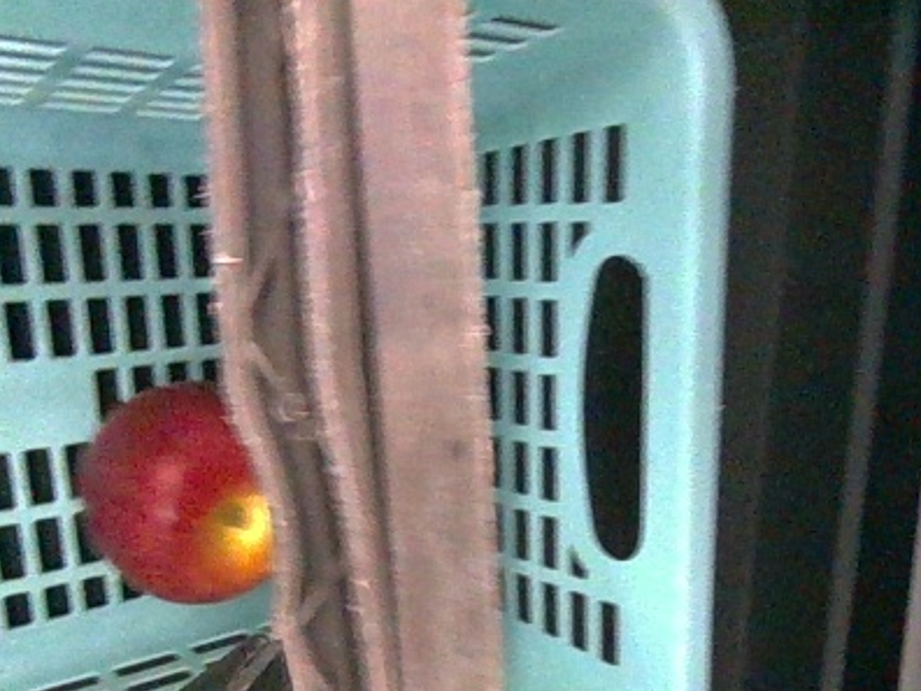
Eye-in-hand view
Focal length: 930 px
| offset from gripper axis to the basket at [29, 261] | left 207 mm, then down 33 mm |
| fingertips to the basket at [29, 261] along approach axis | 242 mm |
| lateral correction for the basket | left |
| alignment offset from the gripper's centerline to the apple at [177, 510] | left 144 mm, then down 98 mm |
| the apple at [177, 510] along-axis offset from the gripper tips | 179 mm |
